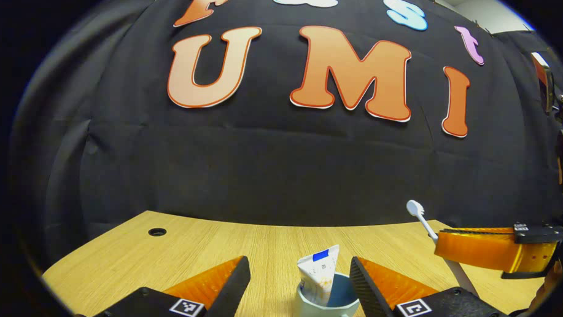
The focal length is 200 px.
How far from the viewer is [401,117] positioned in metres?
0.538

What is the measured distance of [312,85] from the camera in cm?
53.9

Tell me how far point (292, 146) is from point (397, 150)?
340 millimetres

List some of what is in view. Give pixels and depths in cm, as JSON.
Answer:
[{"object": "cup", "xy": [324, 315], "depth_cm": 14.8}, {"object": "toothpaste", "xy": [319, 271], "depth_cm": 16.0}]

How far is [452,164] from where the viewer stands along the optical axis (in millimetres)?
540

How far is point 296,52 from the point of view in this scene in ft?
1.736

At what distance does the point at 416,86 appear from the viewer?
52.2cm

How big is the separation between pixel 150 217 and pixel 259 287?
488mm

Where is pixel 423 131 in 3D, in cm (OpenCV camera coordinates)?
(47.6, -11.8, 53.3)

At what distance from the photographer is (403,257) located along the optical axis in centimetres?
36.2

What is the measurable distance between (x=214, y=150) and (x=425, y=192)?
0.738m

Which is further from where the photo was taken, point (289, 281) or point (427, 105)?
point (427, 105)

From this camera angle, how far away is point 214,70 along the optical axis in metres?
0.541

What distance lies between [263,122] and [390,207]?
1.714 feet

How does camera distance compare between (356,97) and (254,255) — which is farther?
(356,97)

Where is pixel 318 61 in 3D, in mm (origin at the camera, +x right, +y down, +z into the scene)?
(106, -343, 529)

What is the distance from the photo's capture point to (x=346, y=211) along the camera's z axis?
0.577m
